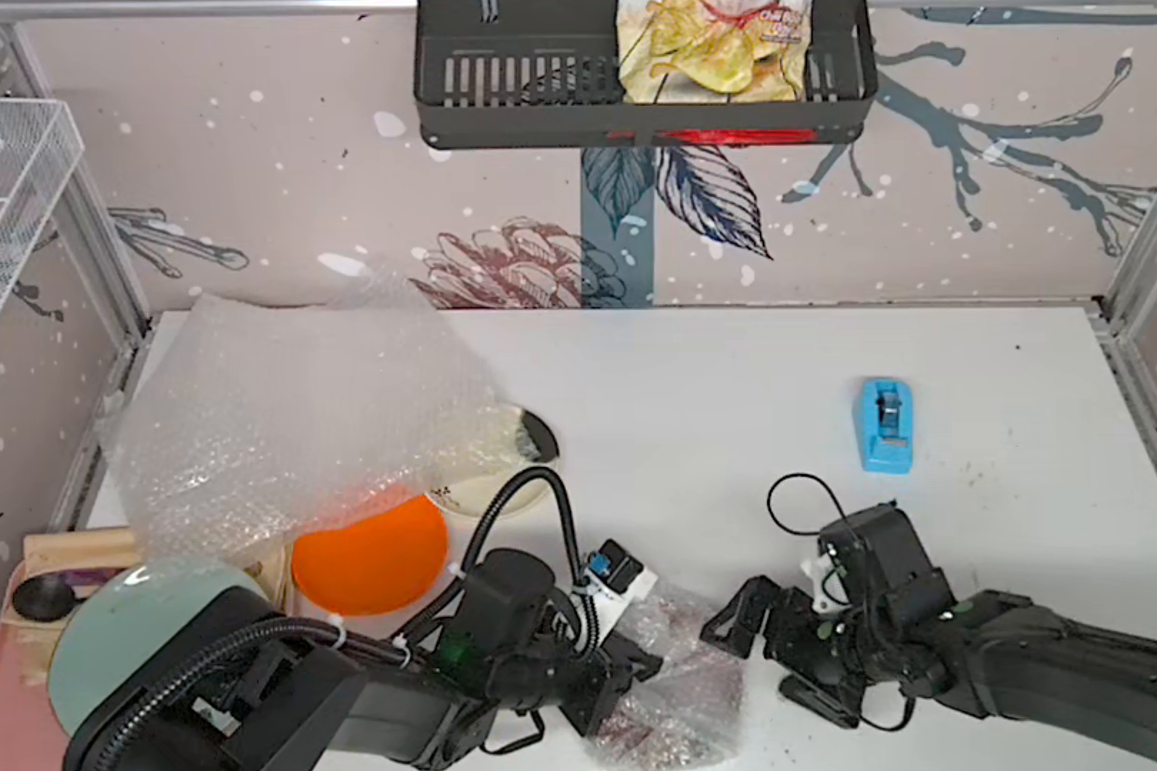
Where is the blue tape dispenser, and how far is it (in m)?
(889, 417), 1.080 m
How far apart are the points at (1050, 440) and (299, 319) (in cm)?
84.7
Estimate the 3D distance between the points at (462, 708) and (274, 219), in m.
0.669
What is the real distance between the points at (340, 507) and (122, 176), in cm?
44.3
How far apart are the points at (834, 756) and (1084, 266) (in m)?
0.684
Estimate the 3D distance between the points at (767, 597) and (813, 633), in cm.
4.8
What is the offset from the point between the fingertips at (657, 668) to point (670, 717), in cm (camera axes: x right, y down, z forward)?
0.6, 2.5, -5.8
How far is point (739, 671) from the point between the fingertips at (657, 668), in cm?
7.4
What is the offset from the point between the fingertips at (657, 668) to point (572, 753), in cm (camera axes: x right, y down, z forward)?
-7.5, 6.9, -1.6
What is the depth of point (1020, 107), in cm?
107.5
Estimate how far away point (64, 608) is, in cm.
97.3
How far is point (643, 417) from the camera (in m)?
1.123
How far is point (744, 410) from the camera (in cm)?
112.9
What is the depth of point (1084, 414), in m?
1.139
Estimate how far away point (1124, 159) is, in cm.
111.2
